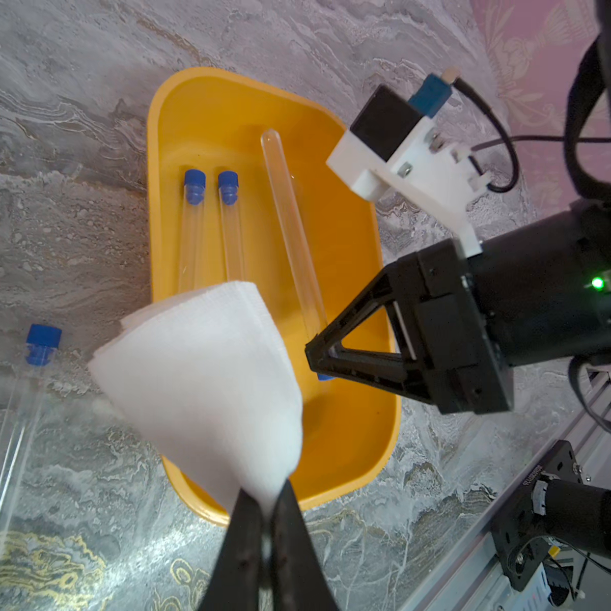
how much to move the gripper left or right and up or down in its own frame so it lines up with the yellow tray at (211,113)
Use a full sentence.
To center the yellow tray at (211,113) on the tool axis, the gripper moves 38 mm left and 89 mm up.

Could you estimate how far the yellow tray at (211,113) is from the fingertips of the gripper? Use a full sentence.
The gap between the jaw tips and the yellow tray at (211,113) is about 223 mm.

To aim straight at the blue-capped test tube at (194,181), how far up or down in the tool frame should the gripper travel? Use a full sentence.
The gripper's vertical error to the blue-capped test tube at (194,181), expressed in its own frame, is 48 mm up.

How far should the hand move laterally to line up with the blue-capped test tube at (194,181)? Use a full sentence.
For the fingers to line up with the blue-capped test tube at (194,181), the hand should shift 51 mm left.

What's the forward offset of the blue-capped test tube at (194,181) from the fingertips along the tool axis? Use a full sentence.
Along the tool axis, the blue-capped test tube at (194,181) sits beyond the tool tip by 193 mm.

